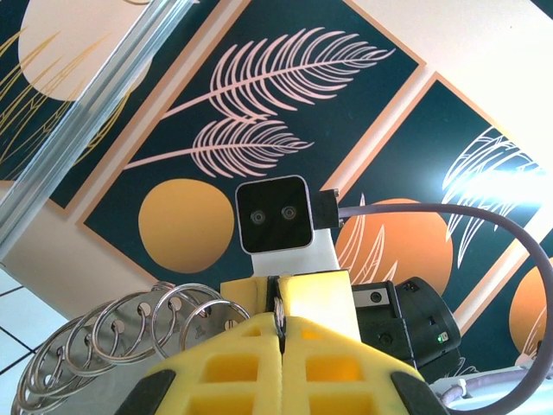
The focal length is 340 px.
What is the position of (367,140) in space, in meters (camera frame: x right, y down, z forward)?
(0.170, -0.126, 0.625)

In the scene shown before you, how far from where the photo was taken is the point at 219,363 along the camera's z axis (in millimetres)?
71

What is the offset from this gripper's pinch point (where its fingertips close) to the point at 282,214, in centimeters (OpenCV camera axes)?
(0.3, -3.1, 10.4)

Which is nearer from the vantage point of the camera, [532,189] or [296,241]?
[296,241]

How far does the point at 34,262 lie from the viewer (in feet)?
2.083

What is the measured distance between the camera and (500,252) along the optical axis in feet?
2.105

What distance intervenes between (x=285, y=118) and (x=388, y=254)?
1.039ft

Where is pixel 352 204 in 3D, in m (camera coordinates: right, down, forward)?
(0.145, -0.009, 0.634)

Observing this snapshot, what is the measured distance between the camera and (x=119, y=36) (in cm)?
56.3

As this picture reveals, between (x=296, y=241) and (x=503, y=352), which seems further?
(x=503, y=352)

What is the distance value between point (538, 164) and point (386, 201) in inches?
11.47

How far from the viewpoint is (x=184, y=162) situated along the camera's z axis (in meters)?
0.627

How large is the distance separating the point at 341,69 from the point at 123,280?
0.561 metres

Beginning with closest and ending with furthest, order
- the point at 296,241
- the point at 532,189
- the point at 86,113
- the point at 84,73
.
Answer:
the point at 296,241, the point at 84,73, the point at 86,113, the point at 532,189

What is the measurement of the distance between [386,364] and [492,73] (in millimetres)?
720

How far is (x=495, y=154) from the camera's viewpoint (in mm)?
627

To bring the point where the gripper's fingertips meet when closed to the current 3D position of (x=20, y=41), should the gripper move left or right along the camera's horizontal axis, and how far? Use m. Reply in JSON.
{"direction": "left", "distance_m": 0.313}

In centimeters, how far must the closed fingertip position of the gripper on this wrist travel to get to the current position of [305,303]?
1.6

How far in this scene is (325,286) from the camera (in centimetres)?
11.5

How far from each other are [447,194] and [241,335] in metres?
0.647

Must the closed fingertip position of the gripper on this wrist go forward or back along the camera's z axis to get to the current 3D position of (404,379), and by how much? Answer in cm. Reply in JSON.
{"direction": "back", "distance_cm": 3.3}

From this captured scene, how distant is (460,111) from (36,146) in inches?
29.38

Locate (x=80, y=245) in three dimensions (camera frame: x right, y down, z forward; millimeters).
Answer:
(-363, 67, 635)

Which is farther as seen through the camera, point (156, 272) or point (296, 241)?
point (156, 272)

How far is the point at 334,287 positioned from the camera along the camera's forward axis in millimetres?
117

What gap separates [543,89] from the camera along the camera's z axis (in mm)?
619

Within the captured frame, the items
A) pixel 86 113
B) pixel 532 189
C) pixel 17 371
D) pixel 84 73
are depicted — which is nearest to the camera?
pixel 17 371
